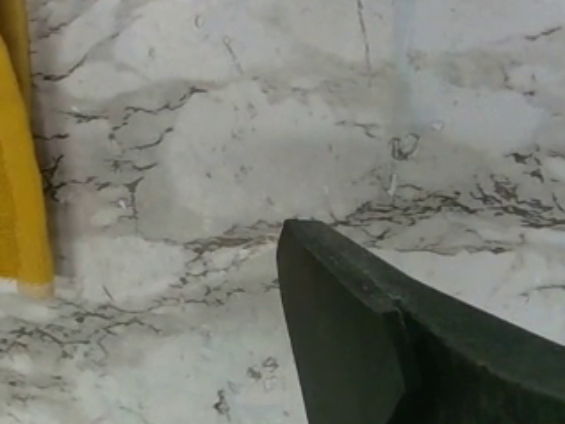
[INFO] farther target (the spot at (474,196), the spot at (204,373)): The spot at (204,373)
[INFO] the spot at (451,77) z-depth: 21.7 cm
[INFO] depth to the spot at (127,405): 27.7 cm
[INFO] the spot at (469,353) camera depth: 8.9 cm
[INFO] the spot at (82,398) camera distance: 28.1 cm
